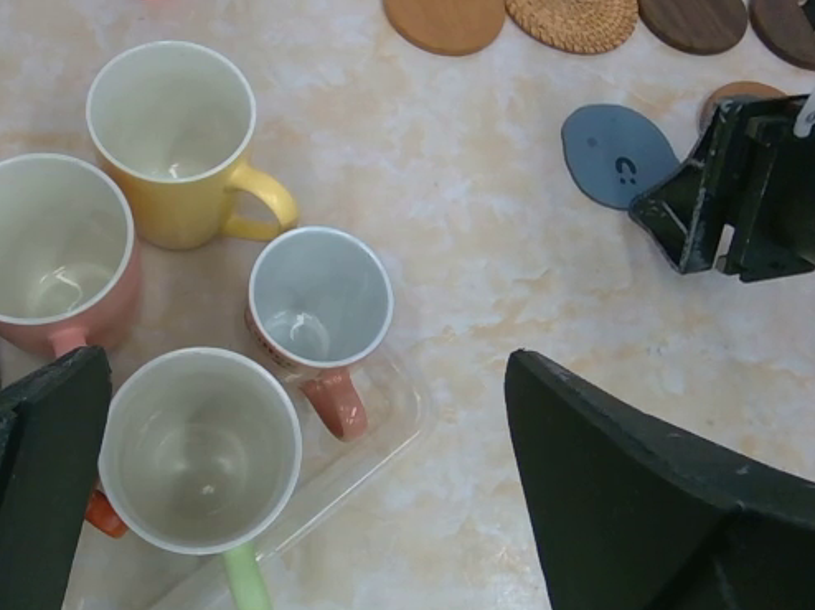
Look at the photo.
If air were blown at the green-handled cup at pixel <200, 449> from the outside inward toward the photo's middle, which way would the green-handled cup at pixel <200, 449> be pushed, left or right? right
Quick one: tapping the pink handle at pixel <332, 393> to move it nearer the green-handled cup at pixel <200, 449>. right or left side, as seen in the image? right
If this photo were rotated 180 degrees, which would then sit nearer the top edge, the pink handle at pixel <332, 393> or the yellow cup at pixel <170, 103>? the pink handle
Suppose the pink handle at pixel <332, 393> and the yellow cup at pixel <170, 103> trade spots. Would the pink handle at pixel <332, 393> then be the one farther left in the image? yes
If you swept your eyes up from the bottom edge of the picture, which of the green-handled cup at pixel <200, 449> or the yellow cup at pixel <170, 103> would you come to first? the green-handled cup
